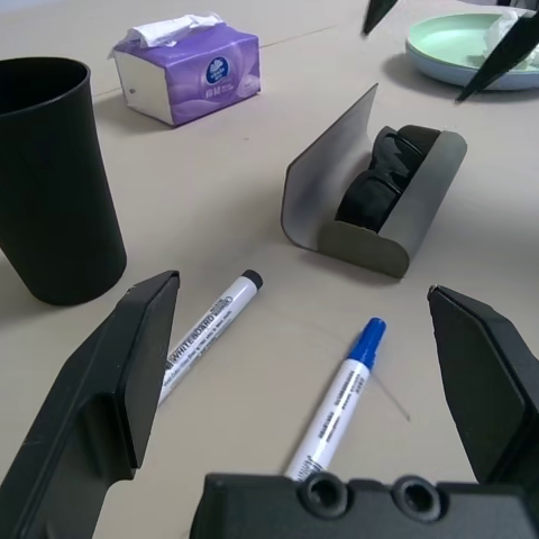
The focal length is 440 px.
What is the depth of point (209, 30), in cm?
45.9
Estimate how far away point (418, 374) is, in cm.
22.1
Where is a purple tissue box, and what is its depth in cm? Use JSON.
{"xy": [193, 73], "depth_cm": 42.1}
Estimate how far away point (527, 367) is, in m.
0.085
